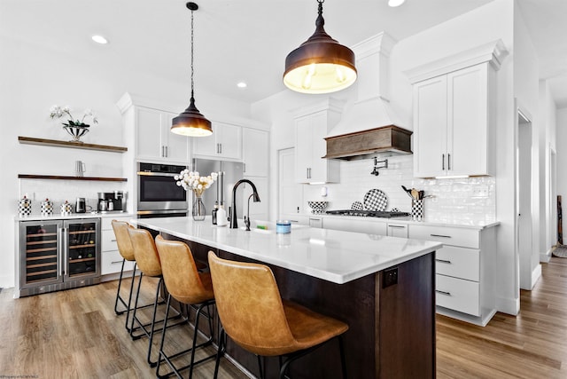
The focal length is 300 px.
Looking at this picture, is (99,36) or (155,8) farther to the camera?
(99,36)

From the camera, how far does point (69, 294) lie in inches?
139

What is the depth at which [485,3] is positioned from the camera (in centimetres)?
306

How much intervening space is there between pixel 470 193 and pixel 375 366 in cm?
257

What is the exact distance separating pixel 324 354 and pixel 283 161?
444cm

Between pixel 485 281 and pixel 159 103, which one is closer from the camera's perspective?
pixel 485 281

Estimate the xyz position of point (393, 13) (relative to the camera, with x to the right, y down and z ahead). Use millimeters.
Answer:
(1201, -1911, 3260)

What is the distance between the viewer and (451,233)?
282cm

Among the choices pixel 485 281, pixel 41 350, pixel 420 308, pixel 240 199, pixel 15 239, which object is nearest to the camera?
pixel 420 308

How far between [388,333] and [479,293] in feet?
5.94

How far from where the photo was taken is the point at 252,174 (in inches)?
222

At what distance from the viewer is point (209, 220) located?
3.27 metres

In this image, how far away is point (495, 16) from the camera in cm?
305

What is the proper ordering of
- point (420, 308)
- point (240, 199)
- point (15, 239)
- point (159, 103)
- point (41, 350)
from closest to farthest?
point (420, 308), point (41, 350), point (15, 239), point (159, 103), point (240, 199)

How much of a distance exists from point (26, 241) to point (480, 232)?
480 cm

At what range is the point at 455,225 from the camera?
9.09 feet

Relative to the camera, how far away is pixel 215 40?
383 cm

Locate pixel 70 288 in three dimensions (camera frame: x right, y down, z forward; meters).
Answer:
(-2.64, 1.23, 3.71)

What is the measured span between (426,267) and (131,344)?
2.22m

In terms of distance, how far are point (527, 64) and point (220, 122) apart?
436 centimetres

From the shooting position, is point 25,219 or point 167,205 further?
point 167,205

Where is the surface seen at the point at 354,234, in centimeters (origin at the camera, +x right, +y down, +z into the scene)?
(51, 32, 212)

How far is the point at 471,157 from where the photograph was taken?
9.63 feet
